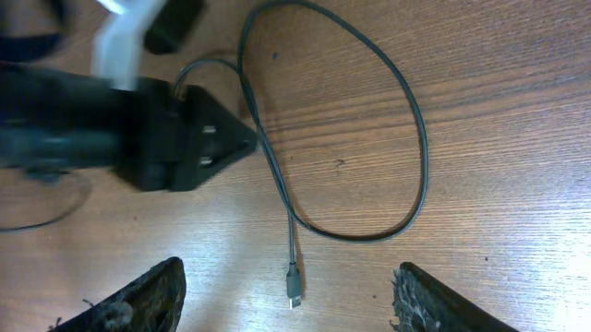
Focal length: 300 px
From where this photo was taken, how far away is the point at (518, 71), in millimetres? 195
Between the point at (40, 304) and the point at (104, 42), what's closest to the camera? point at (104, 42)
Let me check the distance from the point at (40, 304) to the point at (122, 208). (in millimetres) 380
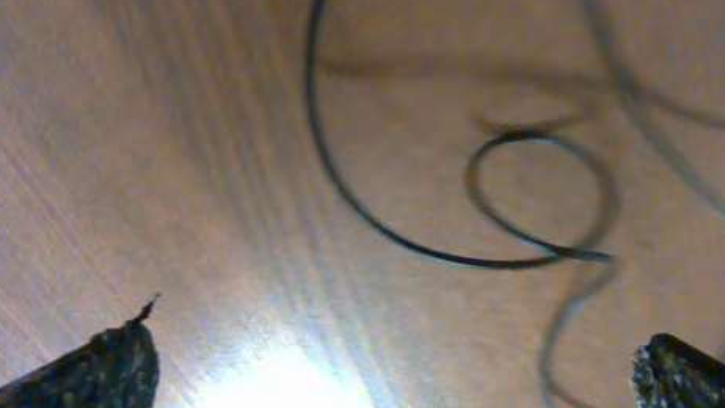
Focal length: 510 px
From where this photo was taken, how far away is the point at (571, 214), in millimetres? 225
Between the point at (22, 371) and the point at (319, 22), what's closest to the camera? point at (319, 22)
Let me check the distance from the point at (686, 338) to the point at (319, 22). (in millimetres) 243
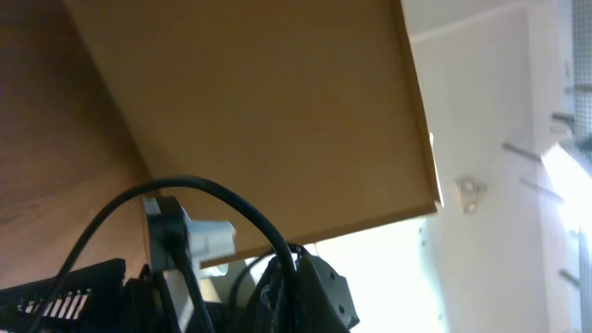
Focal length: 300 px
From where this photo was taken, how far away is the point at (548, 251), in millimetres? 2667
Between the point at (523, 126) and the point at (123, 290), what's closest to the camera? point at (123, 290)
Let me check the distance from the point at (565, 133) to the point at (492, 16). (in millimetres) 980
